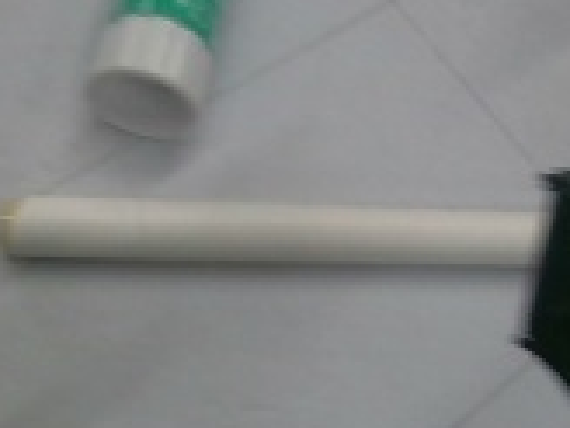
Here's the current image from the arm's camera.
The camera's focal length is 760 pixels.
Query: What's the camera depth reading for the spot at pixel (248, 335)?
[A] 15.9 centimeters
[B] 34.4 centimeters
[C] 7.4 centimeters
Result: A
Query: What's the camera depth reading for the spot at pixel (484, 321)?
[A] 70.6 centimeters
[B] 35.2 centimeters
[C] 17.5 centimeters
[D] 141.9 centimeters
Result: C
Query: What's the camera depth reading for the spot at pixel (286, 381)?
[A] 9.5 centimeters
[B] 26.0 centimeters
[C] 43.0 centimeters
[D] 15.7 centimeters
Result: D
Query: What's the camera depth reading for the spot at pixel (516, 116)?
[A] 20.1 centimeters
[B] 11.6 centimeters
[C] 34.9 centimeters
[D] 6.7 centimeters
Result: A
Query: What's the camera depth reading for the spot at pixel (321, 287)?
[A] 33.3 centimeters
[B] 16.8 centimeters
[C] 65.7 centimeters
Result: B
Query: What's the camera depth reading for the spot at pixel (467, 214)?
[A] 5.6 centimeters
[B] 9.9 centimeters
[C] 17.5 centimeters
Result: C
